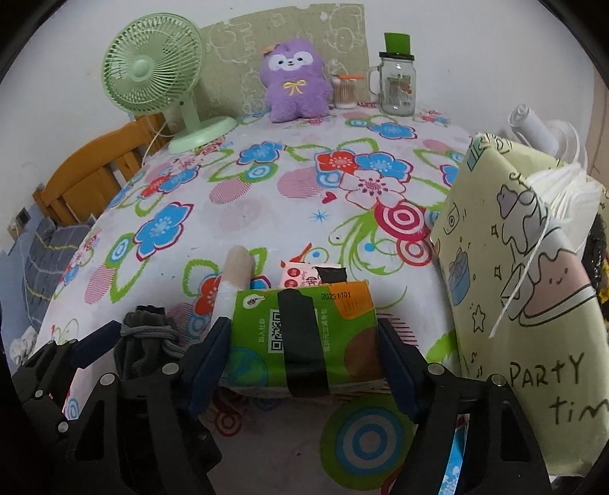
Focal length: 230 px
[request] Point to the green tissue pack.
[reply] x=305, y=335
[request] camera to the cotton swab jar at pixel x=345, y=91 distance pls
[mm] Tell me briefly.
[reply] It's roughly 404 mm from the lens.
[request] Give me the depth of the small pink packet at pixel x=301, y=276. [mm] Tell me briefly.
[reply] About 157 mm from the camera.
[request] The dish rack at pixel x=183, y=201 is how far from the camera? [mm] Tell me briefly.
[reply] No dish rack in view, so I can't say.
